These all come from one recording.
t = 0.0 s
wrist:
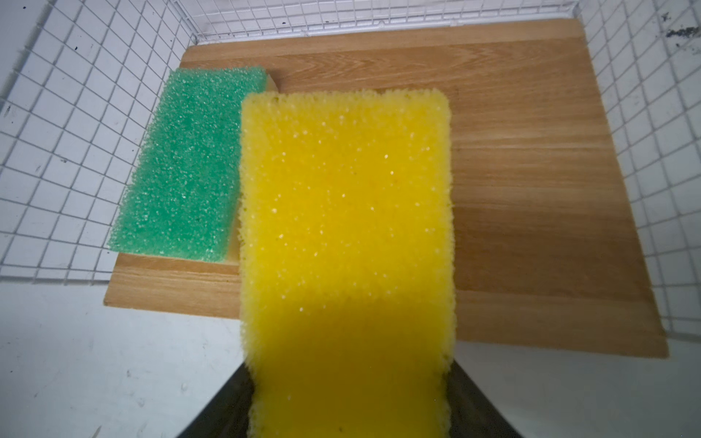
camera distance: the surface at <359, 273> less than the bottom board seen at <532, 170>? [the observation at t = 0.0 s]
Yes.
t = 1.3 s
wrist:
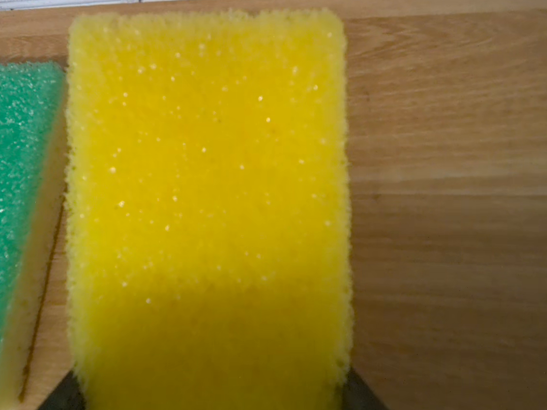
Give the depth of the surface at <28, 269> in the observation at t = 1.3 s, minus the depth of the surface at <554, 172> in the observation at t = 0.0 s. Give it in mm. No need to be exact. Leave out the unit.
-35
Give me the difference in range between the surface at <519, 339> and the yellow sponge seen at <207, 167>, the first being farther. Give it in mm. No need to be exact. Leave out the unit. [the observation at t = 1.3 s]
48
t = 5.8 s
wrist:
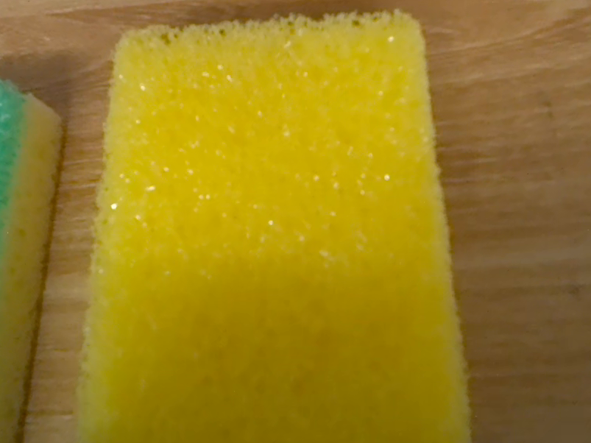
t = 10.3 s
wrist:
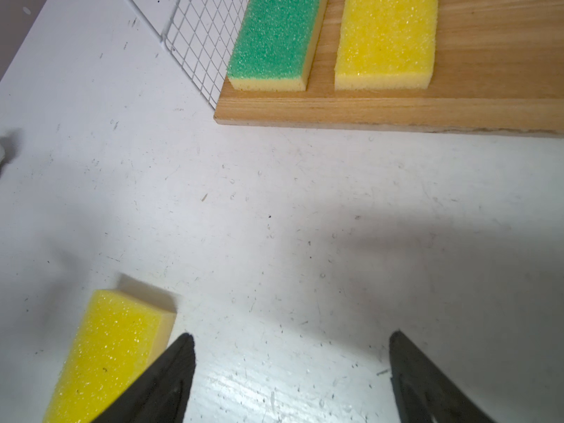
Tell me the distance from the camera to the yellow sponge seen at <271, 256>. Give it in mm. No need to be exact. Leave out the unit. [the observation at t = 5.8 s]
93
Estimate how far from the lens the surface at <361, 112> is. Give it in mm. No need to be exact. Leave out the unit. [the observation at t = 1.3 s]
137
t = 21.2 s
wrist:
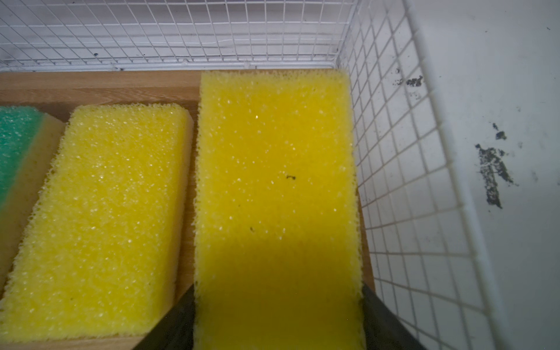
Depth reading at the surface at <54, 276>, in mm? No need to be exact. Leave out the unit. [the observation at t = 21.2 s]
92
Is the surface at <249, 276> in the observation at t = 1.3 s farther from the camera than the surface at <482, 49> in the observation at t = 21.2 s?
No.
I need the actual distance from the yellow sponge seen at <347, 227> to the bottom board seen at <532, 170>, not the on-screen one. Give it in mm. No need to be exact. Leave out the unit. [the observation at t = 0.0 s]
122
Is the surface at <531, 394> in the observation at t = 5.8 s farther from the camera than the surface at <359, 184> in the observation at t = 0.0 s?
Yes.
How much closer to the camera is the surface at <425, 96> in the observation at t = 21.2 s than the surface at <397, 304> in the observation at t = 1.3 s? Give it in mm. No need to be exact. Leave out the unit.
46
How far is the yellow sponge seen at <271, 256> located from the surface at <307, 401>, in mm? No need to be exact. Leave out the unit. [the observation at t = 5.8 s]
24
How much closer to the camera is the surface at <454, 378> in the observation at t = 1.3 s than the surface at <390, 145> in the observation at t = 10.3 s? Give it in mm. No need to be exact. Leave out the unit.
69
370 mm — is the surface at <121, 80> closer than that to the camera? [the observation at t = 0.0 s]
Yes.
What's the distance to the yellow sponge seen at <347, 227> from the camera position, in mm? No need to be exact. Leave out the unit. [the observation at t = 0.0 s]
76
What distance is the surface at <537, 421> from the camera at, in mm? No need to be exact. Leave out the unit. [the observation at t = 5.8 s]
104
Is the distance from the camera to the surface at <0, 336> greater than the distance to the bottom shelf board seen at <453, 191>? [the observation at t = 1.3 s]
No.
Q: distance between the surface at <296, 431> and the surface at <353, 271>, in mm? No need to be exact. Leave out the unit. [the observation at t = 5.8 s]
27
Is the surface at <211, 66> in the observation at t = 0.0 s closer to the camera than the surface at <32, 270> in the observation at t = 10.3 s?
Yes.
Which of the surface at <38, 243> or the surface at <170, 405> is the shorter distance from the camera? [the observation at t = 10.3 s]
surface at <170, 405>
